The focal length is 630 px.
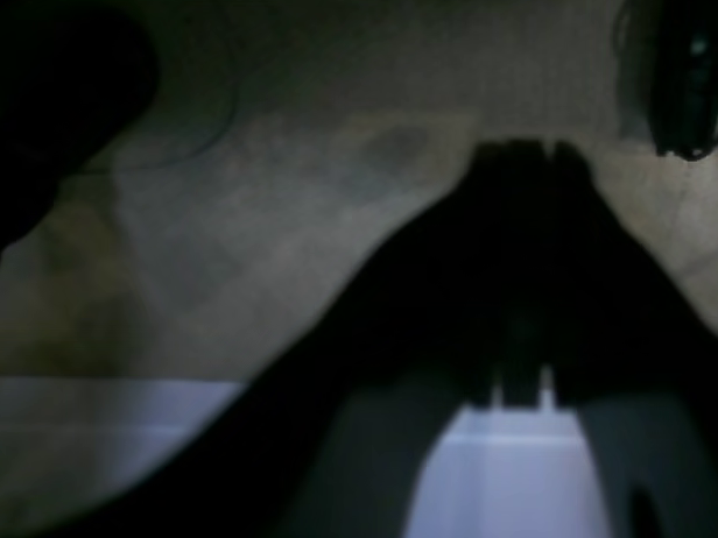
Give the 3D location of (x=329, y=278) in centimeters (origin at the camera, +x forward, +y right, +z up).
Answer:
(98.0, -3.8, -1.3)

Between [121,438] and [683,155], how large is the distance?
39.06 inches

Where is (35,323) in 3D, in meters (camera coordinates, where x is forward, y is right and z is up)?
(1.201, -0.512, -0.084)

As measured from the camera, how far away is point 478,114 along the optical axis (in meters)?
0.71

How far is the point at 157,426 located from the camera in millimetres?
1182

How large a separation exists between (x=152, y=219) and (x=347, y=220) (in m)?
0.27

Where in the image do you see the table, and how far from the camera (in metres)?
(46, 450), 1.187 metres

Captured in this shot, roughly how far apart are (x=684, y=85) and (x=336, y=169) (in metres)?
0.43

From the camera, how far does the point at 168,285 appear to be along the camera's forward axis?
3.479 ft

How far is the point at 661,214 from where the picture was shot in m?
0.76

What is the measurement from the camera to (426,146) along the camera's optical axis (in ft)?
2.49

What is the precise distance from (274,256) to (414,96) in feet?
1.16

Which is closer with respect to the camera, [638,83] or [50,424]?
[638,83]

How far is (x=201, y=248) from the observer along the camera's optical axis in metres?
0.98

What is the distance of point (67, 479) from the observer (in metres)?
1.15

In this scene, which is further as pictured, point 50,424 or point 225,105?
point 50,424

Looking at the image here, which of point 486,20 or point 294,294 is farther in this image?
point 294,294

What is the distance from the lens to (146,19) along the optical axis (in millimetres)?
722
